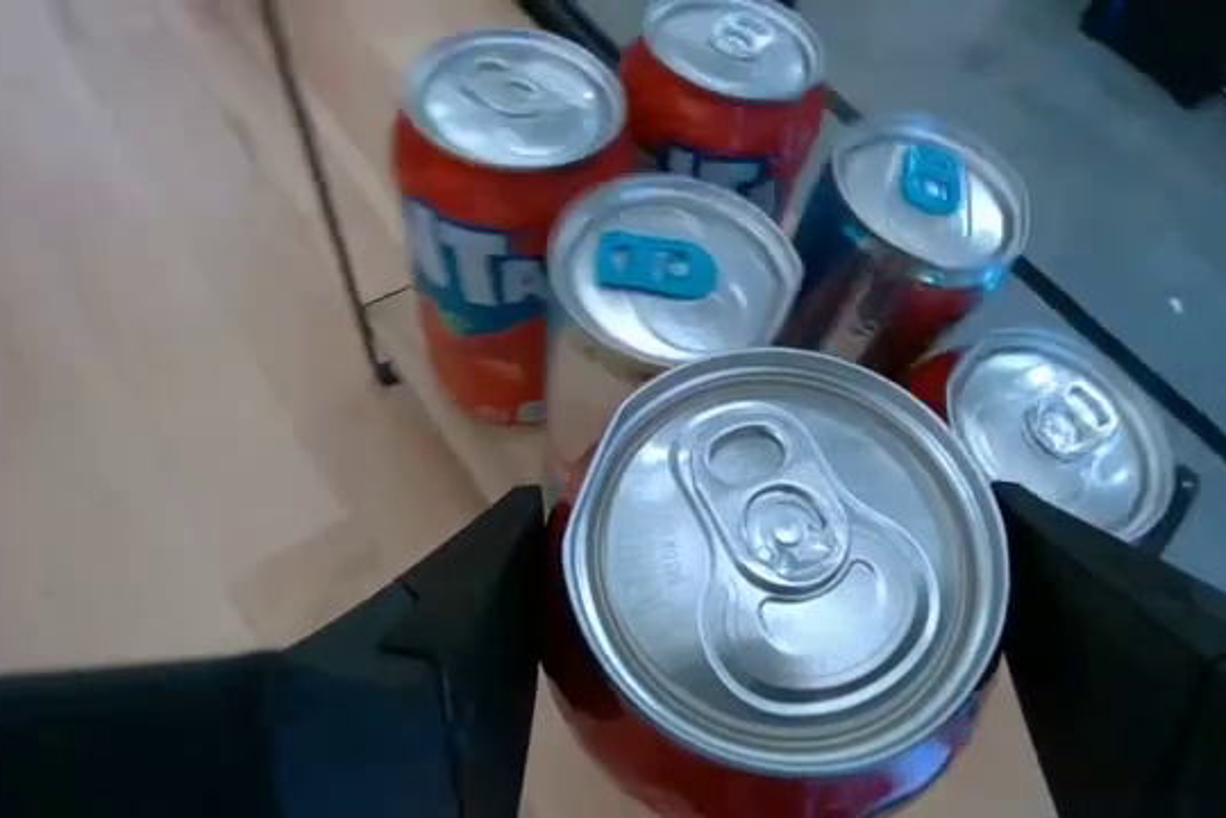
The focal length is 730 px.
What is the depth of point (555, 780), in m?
0.25
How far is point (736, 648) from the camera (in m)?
0.08
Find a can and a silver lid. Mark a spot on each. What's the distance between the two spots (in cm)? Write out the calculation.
Can: pixel (725, 57), depth ≈ 20.9 cm
Silver lid: pixel (786, 555), depth ≈ 8.8 cm
Offset across the image ≈ 11.8 cm
Depth offset = 20.9 - 8.8 = 12.1 cm
Straight-line distance = sqrt(offset across the image^2 + depth offset^2) = sqrt(11.8^2 + 12.1^2) = 16.9 cm
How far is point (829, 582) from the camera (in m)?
0.09
